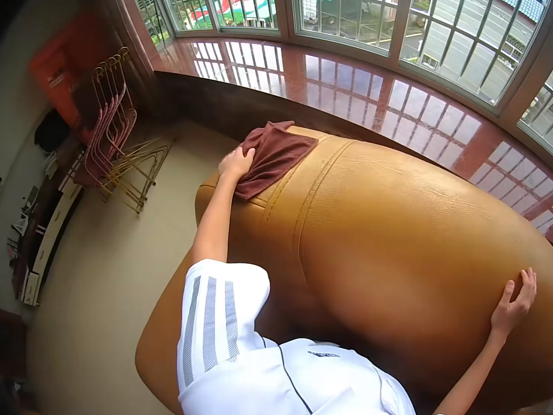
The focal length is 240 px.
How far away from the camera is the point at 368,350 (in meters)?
0.40

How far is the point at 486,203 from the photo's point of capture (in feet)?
0.97

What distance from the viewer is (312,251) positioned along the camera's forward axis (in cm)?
40.2

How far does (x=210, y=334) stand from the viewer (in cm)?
16.3

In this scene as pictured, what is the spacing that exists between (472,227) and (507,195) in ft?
5.11

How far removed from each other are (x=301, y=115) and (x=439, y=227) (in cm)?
89.6

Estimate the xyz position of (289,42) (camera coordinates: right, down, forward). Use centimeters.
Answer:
(3.5, -107.3, 126.0)

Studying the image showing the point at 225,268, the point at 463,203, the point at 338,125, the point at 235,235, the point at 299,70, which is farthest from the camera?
the point at 299,70

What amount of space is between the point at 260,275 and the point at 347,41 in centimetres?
134.5

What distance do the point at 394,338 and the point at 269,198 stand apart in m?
0.36

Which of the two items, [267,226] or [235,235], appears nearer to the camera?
[267,226]

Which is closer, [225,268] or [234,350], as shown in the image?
[234,350]

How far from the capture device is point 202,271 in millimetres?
253

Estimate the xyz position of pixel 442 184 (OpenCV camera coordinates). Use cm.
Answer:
(29.4, -4.3, 34.2)

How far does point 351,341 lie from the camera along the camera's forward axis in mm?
429

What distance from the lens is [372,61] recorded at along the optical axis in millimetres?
1055

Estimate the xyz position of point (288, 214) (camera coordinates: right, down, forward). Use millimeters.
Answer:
(21, 13, 420)

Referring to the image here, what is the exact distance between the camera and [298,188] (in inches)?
17.06

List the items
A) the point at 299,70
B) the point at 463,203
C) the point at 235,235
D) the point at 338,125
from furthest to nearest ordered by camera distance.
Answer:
1. the point at 299,70
2. the point at 338,125
3. the point at 235,235
4. the point at 463,203

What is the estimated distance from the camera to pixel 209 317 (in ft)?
0.61

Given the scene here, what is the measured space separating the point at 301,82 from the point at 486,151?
4.475 ft

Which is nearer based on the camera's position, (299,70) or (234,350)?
(234,350)

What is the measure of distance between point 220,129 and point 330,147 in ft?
4.58
